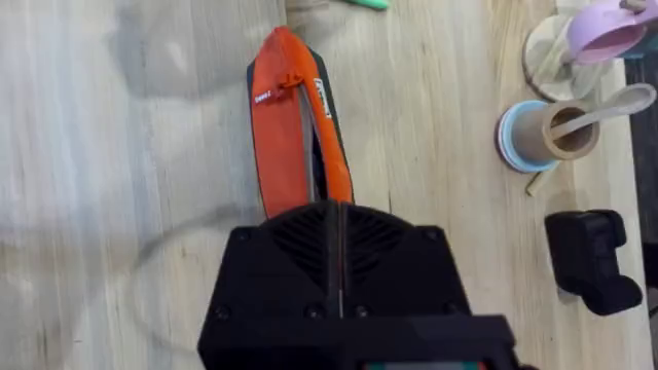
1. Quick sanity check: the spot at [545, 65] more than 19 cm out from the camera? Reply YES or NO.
YES
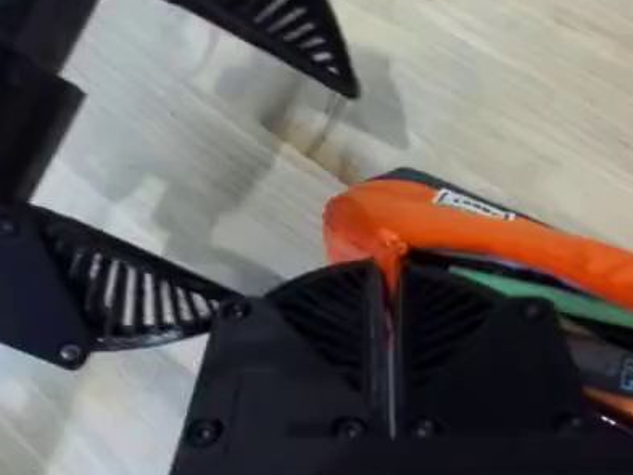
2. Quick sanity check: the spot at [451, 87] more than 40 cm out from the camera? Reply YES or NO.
NO
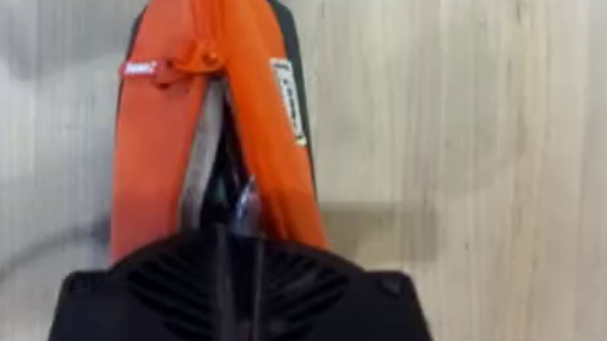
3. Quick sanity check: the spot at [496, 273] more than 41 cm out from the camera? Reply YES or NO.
NO
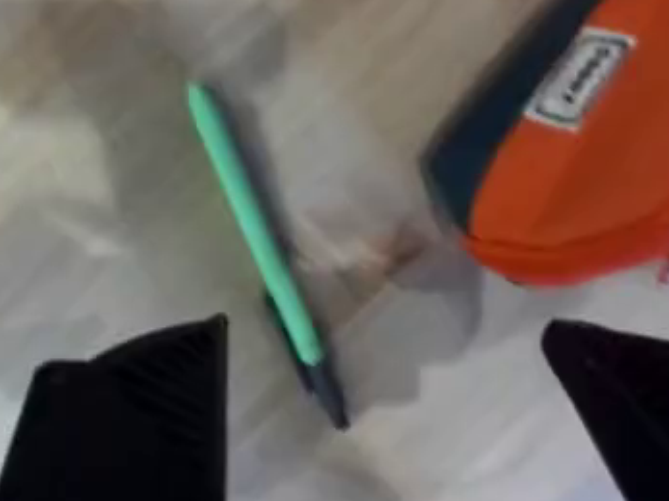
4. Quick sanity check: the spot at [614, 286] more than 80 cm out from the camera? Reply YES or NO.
NO
